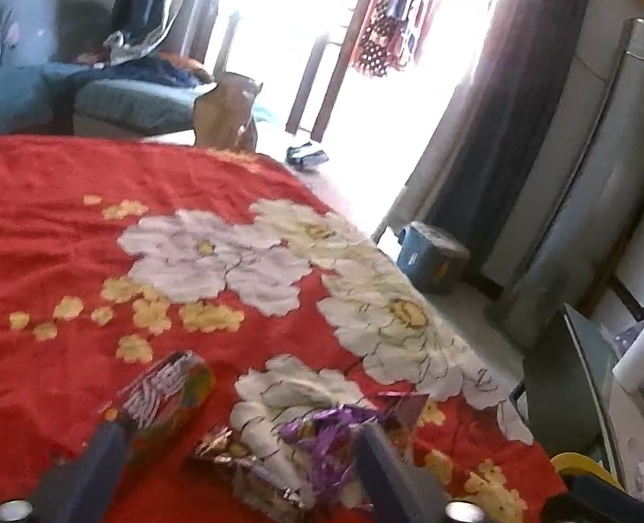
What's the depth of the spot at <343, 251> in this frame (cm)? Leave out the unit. 43.3
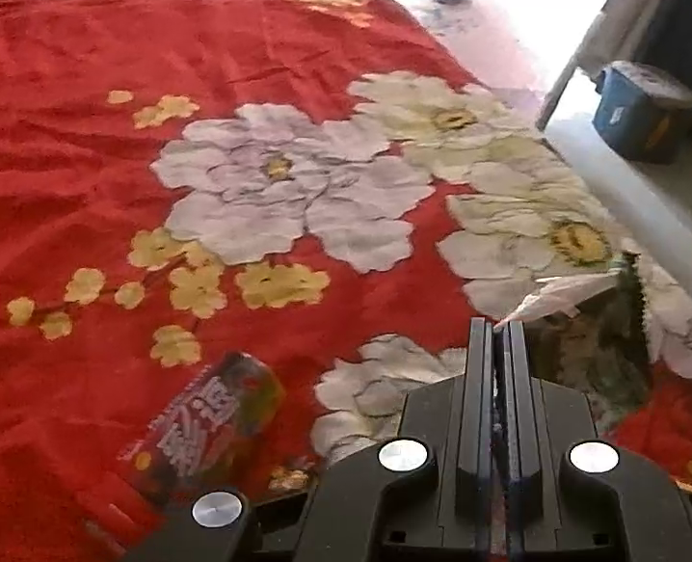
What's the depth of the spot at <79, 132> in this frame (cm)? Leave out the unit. 33.5
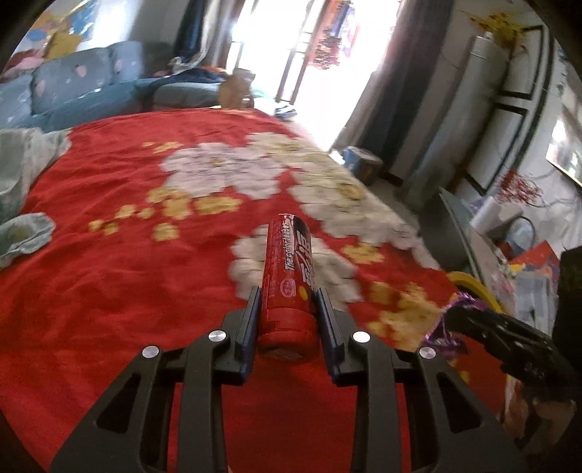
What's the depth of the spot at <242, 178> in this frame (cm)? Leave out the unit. 26.3
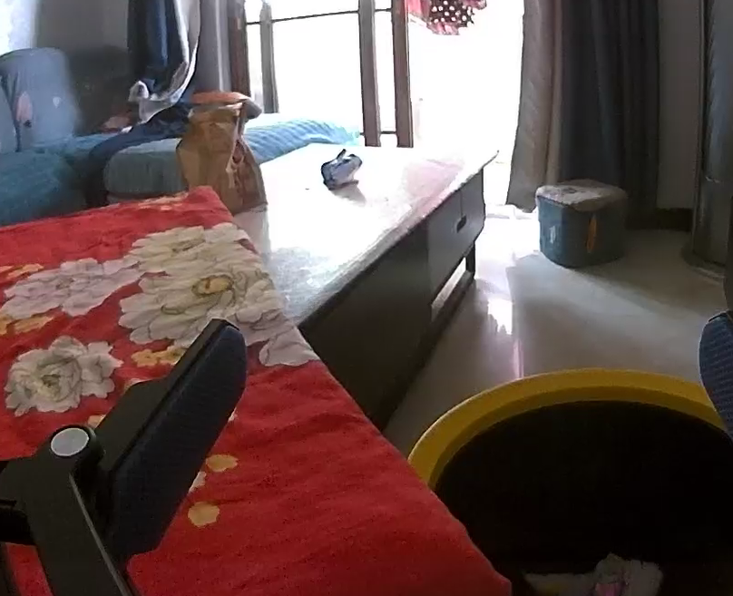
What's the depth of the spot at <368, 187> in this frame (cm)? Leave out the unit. 142.2
